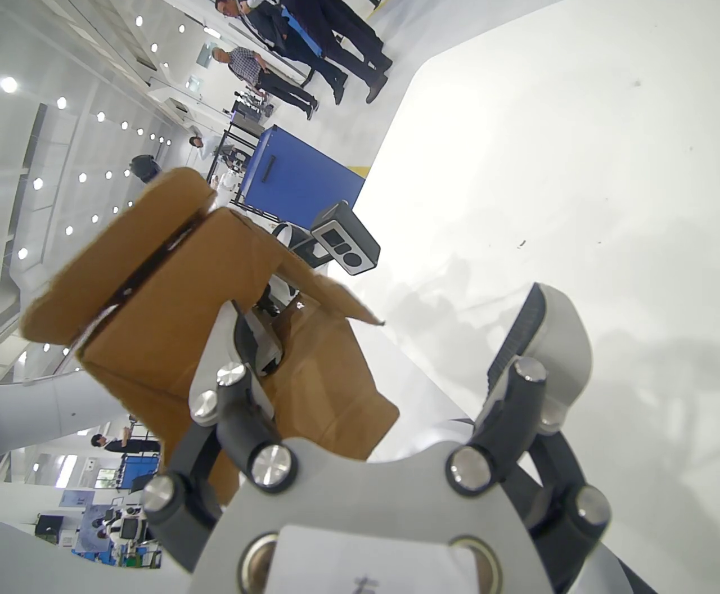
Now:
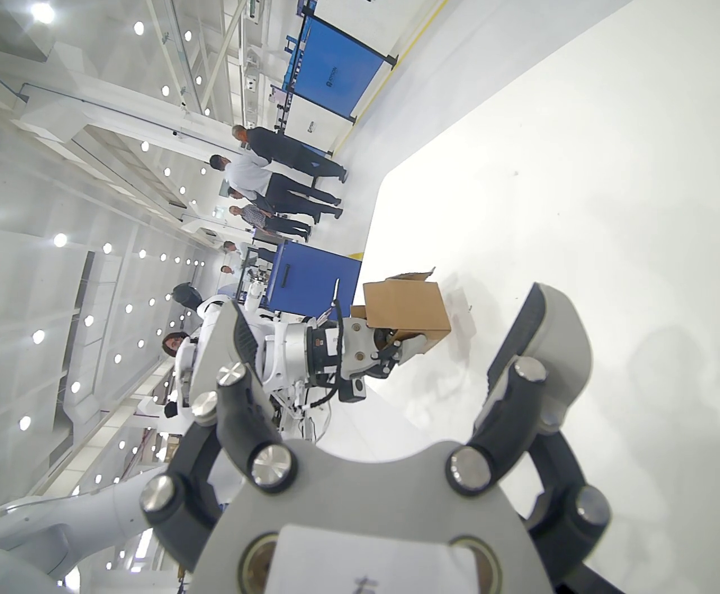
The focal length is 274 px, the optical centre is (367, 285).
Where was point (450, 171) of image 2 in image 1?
[529, 66]
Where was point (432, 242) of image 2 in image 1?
[481, 154]
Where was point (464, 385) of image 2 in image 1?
[489, 330]
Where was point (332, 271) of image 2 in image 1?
[326, 179]
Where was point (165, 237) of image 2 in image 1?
[128, 102]
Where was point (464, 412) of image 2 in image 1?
[481, 359]
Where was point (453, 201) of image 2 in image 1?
[526, 105]
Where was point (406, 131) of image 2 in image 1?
[441, 32]
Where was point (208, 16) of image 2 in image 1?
out of view
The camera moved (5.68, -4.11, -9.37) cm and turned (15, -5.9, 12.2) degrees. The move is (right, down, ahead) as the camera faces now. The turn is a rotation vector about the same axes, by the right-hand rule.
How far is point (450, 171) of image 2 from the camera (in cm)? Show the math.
In image 1: (529, 66)
Lens distortion: too large to triangulate
Estimated depth ≈ 54.8 cm
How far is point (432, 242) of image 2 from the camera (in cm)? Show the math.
In image 1: (481, 154)
Lens distortion: small
With the camera's turn undone = (481, 154) rotated by (-15, 5.9, -12.2) degrees = (481, 208)
Shift in x = 481 - 432 = 49 px
Pixels from centre = 481 - 367 = 114 px
Depth = (focal length · move right - pixels from centre · move ahead) / shift = (274 · 5.68 - 114 · (-9.37)) / 49 = (1556.32 - (-1068.18)) / 49 = 2624.5 / 49 = 53.6 cm
